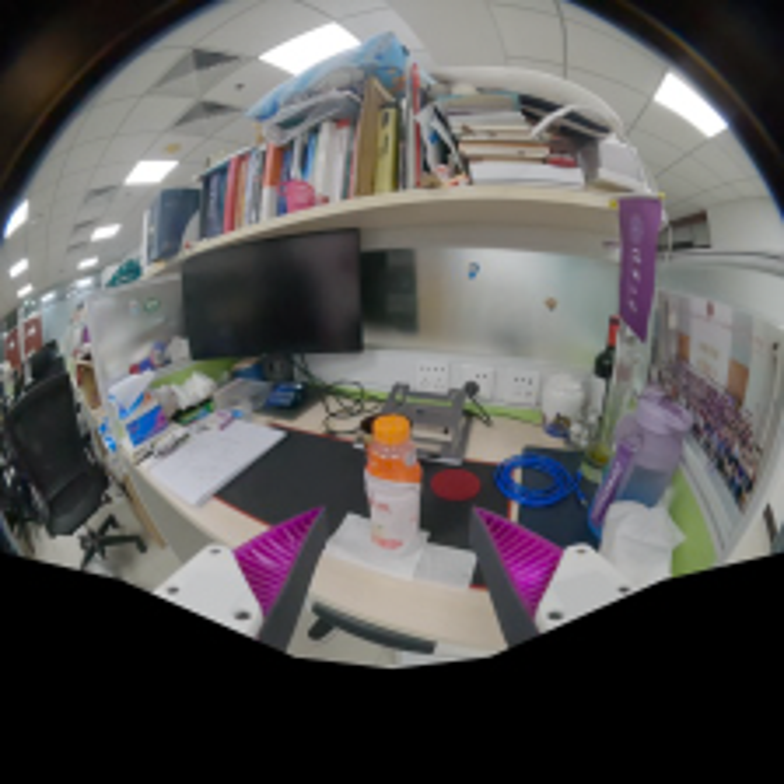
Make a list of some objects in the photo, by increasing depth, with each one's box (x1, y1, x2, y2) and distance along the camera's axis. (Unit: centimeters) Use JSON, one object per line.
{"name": "orange capped bottle", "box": [364, 413, 424, 553], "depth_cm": 32.0}
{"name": "book", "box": [458, 140, 550, 161], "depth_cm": 35.6}
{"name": "book", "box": [469, 161, 584, 189], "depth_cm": 38.5}
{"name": "black desk mat", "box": [518, 448, 598, 550], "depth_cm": 38.7}
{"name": "book", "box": [374, 108, 399, 192], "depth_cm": 44.4}
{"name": "blue coiled cable", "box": [494, 455, 588, 508], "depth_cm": 46.2}
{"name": "book", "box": [312, 119, 336, 203], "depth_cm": 47.0}
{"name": "red round coaster", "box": [430, 469, 480, 500], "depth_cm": 51.0}
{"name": "book", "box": [259, 144, 284, 220], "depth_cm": 54.1}
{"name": "dark wine bottle", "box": [595, 315, 620, 385], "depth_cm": 54.9}
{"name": "black desk mat", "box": [217, 427, 511, 550], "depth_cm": 55.0}
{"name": "white paper notebook", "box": [150, 420, 284, 508], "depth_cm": 56.8}
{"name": "black computer monitor", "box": [182, 231, 364, 360], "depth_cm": 73.3}

